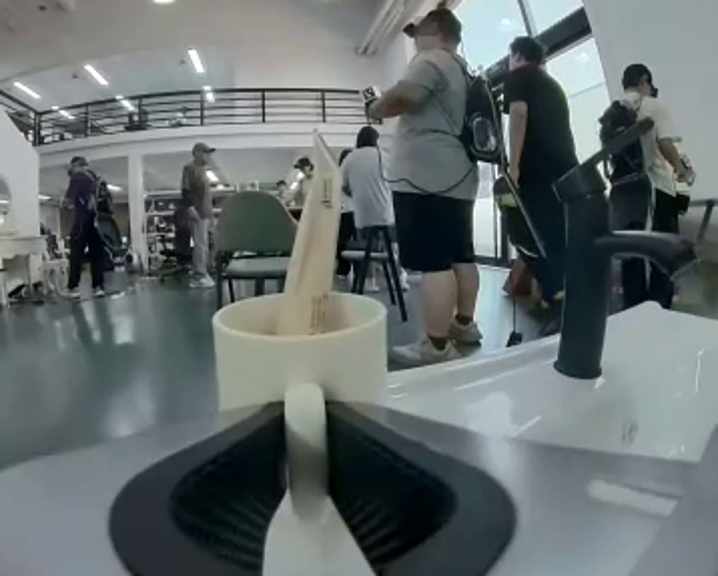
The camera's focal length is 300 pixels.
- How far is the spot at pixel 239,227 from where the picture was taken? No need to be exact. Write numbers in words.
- One hundred twenty-nine centimetres
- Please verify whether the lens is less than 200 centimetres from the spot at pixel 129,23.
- No
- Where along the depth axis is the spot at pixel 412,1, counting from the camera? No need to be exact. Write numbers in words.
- Four hundred twenty-nine centimetres
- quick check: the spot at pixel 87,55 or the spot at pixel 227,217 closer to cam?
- The spot at pixel 227,217
